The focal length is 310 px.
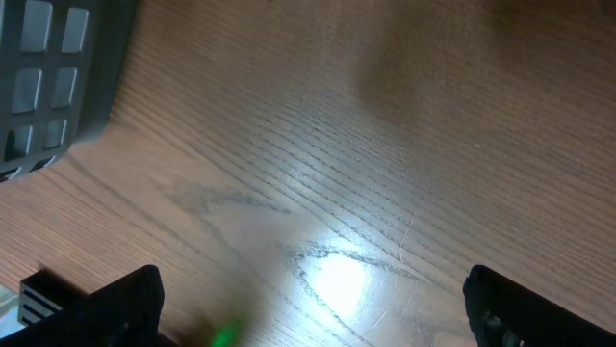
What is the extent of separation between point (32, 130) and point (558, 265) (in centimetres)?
33.7

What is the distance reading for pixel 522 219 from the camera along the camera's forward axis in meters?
0.192

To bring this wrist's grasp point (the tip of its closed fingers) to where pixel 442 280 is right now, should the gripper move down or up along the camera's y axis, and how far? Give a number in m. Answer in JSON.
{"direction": "down", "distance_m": 0.041}

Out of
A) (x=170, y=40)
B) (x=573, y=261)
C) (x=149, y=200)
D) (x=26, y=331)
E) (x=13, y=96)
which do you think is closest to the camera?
(x=26, y=331)

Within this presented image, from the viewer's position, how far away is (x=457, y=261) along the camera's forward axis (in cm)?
21.1

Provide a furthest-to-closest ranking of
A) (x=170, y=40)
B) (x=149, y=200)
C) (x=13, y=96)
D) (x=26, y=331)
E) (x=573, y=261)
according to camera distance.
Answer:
(x=149, y=200), (x=170, y=40), (x=573, y=261), (x=13, y=96), (x=26, y=331)

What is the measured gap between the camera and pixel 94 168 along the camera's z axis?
0.902 ft

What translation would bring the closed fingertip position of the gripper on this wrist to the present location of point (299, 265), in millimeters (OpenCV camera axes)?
(-7, 38, 151)

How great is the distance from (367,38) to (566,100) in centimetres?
11.5

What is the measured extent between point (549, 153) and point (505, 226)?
50mm

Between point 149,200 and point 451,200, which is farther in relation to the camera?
point 149,200

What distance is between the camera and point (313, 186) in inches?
8.82

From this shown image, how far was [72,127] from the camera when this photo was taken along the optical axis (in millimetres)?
220

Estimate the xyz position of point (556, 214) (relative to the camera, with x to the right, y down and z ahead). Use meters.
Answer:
(0.149, 0.024, 0.186)

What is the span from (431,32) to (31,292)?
44.1cm

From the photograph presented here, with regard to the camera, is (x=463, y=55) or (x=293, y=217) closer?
(x=463, y=55)

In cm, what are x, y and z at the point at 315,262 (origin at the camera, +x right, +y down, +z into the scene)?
(0.4, 6.8, 24.2)

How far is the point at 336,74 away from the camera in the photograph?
0.649 feet

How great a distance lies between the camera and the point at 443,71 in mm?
181

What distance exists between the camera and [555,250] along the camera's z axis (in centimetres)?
19.2

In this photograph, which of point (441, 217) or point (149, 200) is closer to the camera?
point (441, 217)

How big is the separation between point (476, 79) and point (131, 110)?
248 mm

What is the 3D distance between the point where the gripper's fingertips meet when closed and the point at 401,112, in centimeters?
13.5

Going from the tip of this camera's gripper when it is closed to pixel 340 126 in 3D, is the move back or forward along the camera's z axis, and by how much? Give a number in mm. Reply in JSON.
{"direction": "forward", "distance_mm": 111}

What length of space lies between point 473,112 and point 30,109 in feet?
0.847

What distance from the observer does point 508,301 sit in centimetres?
7.2

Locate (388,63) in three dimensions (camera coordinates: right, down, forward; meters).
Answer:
(0.047, -0.067, 0.188)
